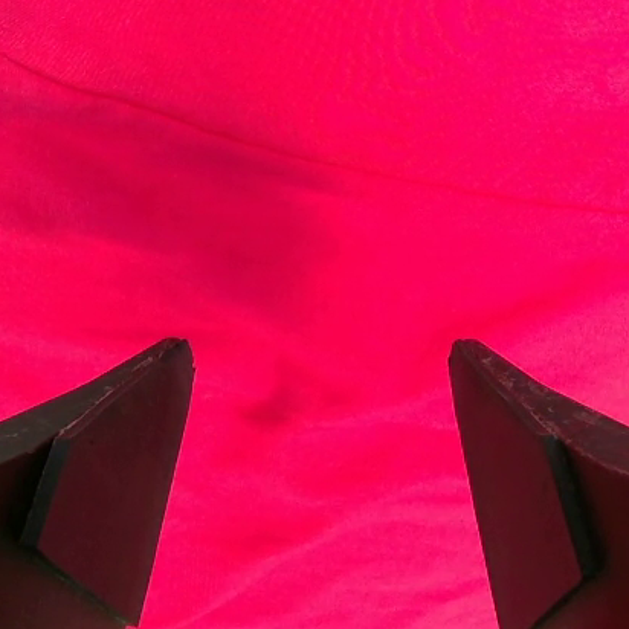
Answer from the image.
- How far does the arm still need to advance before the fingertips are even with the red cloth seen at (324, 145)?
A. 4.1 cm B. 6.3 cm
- A.
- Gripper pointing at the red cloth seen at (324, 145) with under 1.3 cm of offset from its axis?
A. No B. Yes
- A.
